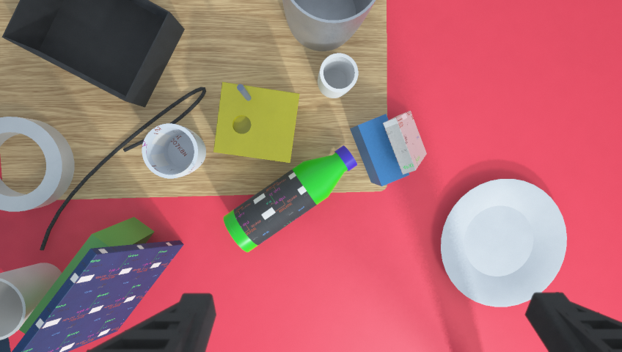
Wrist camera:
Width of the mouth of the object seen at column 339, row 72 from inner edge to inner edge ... 3.6 centimeters
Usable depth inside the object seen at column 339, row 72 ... 5.1 centimeters
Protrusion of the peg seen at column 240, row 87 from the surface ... 6.2 centimeters
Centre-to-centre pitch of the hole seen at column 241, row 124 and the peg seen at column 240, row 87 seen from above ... 3.1 centimeters
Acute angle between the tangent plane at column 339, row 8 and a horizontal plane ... 0°
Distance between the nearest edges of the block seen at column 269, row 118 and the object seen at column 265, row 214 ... 0.8 centimeters
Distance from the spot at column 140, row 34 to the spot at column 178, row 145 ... 14.4 centimeters
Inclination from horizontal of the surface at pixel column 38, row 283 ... 82°
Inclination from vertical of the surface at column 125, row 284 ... 18°
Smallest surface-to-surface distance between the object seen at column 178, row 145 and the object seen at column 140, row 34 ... 4.4 centimeters
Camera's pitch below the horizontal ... 85°
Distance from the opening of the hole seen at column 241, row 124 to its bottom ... 0.8 centimeters
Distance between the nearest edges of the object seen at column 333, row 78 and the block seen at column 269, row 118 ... 2.9 centimeters
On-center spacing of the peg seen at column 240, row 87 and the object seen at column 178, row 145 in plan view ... 10.4 centimeters
